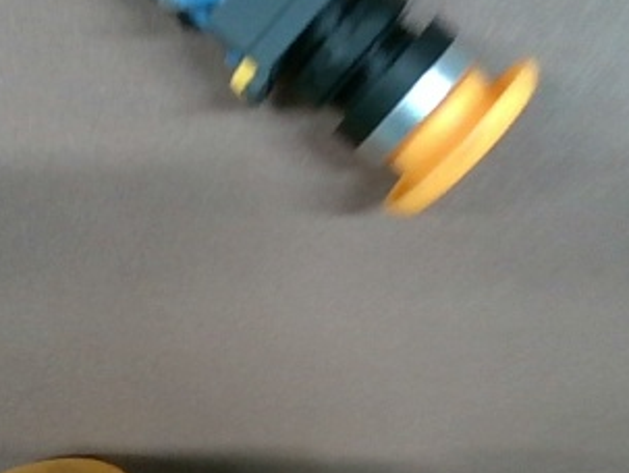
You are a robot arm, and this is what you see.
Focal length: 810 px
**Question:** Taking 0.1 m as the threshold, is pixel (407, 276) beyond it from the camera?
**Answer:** yes

